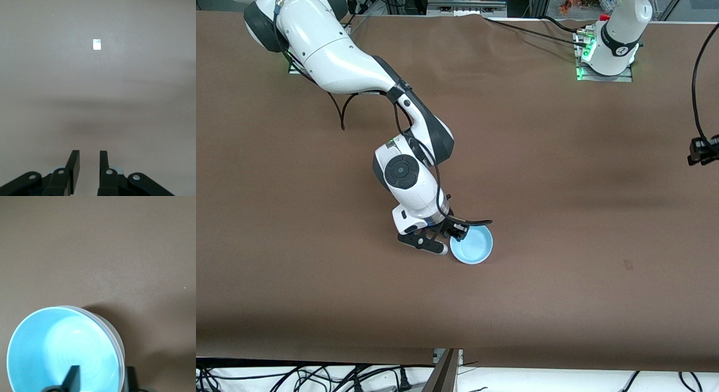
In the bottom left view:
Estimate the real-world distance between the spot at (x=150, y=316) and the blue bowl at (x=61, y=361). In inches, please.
About 5 in, straight-line.

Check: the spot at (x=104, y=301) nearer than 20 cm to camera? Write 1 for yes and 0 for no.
0

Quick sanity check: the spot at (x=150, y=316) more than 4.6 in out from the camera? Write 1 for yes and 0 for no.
1

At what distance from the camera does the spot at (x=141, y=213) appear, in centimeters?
Approximately 22 cm.

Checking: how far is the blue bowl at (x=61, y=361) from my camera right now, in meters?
About 0.23 m from the camera.

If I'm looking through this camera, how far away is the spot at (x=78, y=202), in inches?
Maybe 10 in.

